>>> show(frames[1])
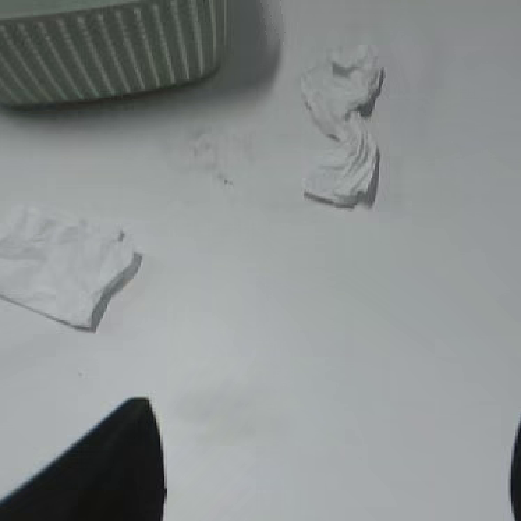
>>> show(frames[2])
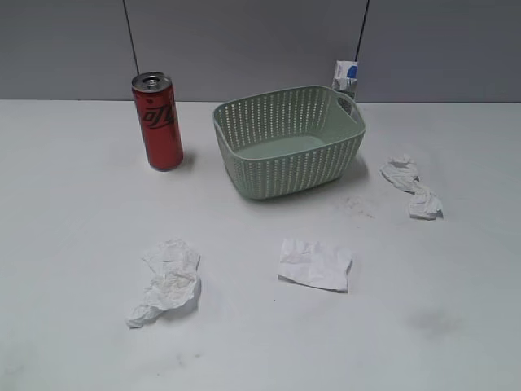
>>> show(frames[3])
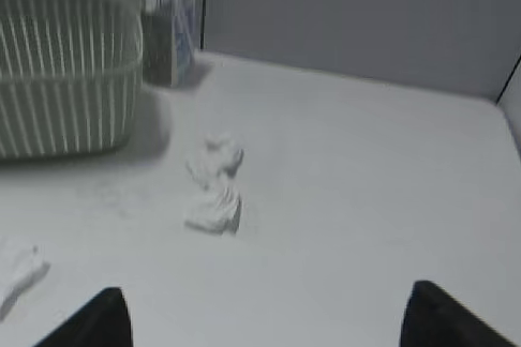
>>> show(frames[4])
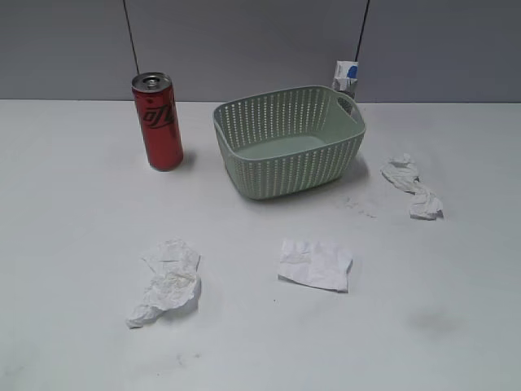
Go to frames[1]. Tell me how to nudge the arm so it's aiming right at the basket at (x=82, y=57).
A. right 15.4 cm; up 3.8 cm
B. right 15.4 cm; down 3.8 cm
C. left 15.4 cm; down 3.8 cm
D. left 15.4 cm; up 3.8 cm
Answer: D.
